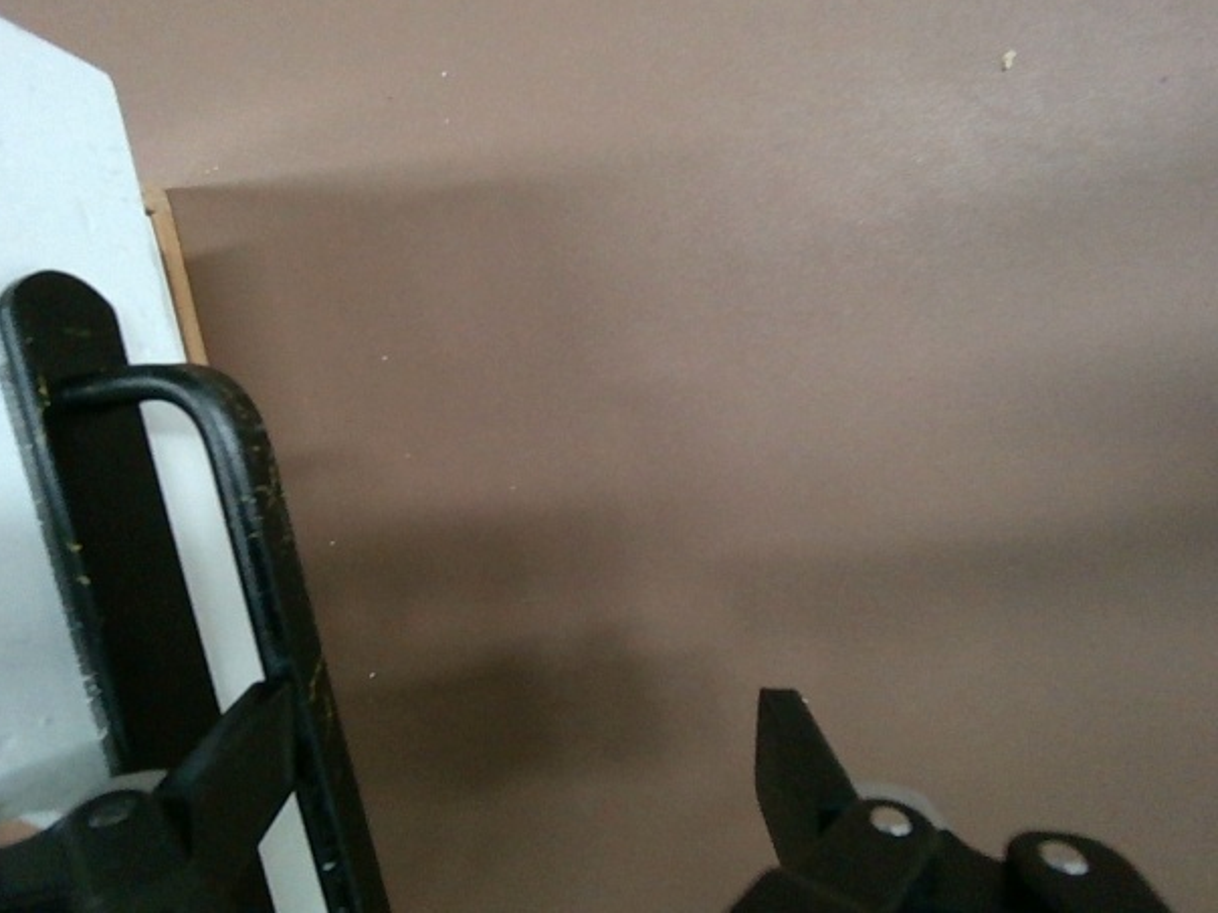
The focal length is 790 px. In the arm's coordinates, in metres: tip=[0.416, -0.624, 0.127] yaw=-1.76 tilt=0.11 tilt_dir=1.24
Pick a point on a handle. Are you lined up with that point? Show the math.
Handle: pixel (247, 489)
Spot straight below the gripper: (588, 573)
Offset right in the picture ≈ -0.044 m
Offset up in the picture ≈ 0.056 m
Picture right, in the arm's axes = (cos(yaw), sin(yaw)) = (cos(-1.76), sin(-1.76)) = (-0.188, -0.982)
Picture up, in the arm's axes = (-sin(yaw), cos(yaw)) = (0.982, -0.188)
Move = offset right × picture right + offset up × picture up = -0.044 × (-0.188, -0.982) + 0.056 × (0.982, -0.188) = (0.063, 0.033) m
Goal = tip + move = (0.416, -0.624) + (0.063, 0.033) = (0.479, -0.591) m
Distance to move = √(0.063² + 0.033²) = 0.071 m
Lined up (within 0.02 m)? 0.071 ≥ 0.02, so no
